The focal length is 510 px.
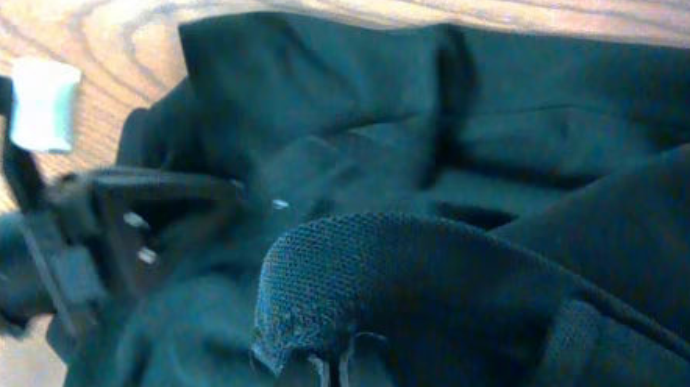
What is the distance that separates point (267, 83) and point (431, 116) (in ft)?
0.371

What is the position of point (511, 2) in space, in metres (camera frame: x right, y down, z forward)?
(0.082, -0.095, 0.250)

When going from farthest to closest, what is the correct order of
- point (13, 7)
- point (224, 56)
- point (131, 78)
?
point (13, 7) → point (131, 78) → point (224, 56)

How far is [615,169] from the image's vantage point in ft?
0.706

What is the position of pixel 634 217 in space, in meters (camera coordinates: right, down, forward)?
(0.110, 0.009, 0.196)

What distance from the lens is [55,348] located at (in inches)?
15.29

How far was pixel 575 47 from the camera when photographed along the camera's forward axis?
229 millimetres

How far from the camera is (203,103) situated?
1.081 ft

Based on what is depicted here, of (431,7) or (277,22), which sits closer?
(431,7)

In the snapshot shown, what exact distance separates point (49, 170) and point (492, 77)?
0.384 metres

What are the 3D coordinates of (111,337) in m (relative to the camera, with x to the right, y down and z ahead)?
(-0.152, 0.094, 0.327)

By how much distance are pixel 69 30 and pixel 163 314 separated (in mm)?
305

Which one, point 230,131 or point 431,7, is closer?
point 431,7

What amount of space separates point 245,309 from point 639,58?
23.2cm

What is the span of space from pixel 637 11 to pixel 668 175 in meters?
0.078

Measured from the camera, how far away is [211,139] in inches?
12.91

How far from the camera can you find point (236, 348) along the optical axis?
0.955ft

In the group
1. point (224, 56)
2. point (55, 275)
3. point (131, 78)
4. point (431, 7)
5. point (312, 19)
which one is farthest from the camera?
point (131, 78)

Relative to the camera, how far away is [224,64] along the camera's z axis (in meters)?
0.328

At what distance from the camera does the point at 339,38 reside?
29.4cm

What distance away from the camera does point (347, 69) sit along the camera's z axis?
0.953 feet

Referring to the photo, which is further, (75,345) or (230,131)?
(75,345)

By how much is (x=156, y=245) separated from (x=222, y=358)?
0.250ft
